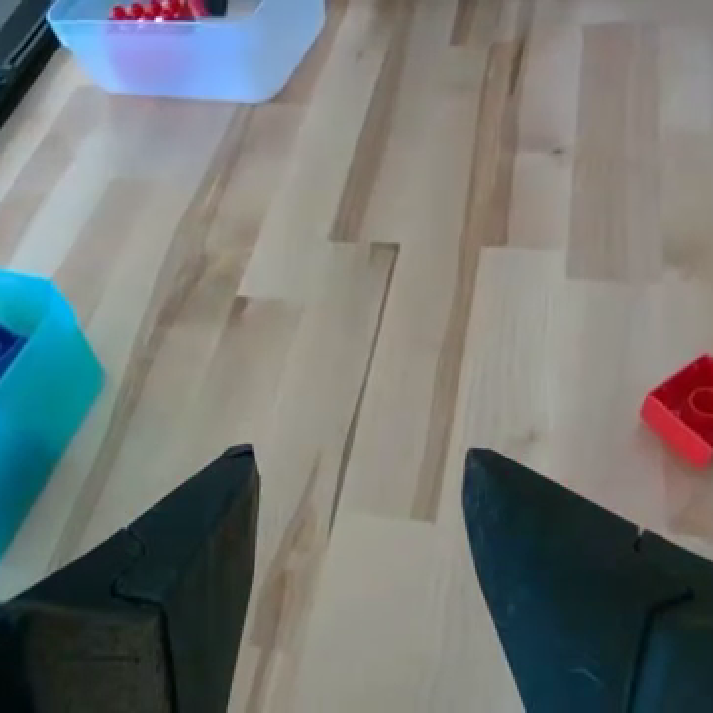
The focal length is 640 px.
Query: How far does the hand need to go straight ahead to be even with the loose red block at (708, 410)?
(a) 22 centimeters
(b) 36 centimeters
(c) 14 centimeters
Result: (c) 14 centimeters
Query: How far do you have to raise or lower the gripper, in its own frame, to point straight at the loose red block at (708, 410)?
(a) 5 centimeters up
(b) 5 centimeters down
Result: (b) 5 centimeters down
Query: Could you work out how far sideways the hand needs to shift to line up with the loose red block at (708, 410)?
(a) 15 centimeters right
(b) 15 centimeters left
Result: (a) 15 centimeters right
